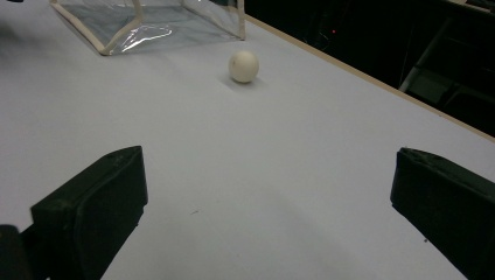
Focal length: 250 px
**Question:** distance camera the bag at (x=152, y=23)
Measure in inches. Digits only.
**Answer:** 17.3

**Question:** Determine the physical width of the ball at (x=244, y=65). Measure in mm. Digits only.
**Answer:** 38

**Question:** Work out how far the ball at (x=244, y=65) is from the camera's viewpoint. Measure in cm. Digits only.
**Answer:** 31.3

